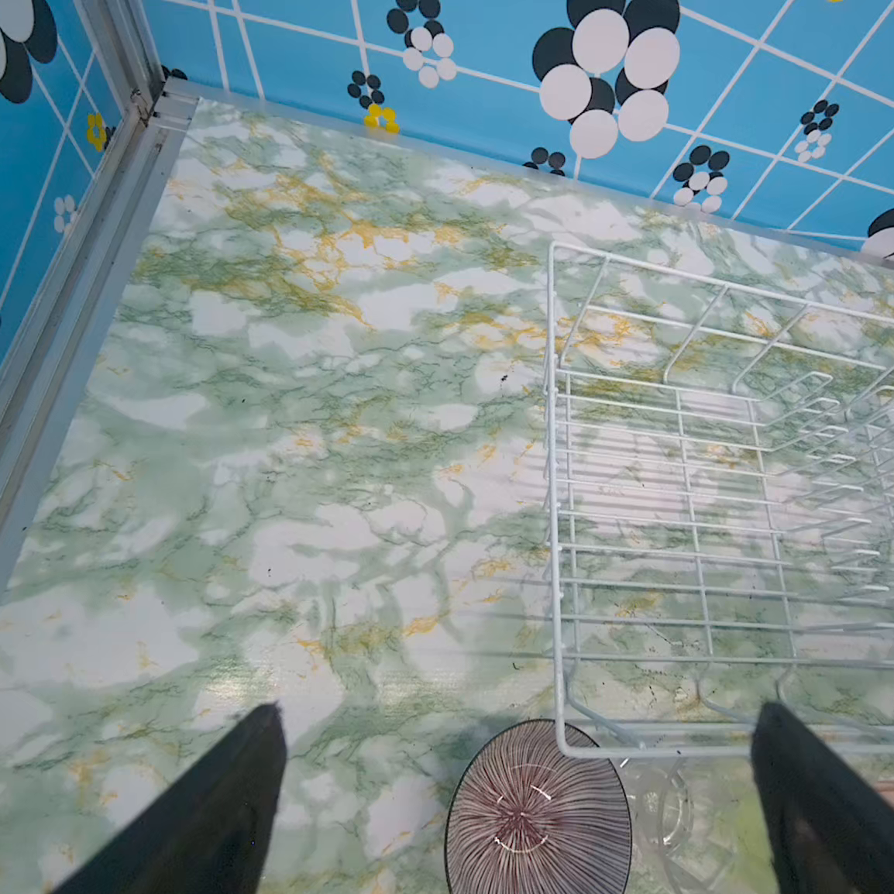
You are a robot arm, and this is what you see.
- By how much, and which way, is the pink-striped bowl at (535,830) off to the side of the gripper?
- I'd say 15 mm right.
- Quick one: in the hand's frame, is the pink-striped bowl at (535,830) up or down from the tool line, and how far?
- Offset is 289 mm down.
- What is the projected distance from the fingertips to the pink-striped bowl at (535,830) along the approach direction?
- About 136 mm.
